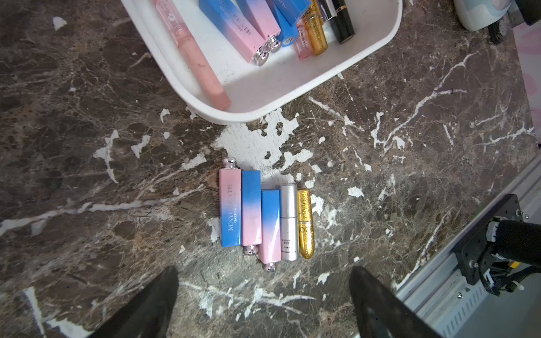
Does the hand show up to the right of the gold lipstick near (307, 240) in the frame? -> no
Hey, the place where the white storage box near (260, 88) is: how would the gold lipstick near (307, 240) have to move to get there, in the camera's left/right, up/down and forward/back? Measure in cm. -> left: 5.2, up: 15.7, forward: 0.0
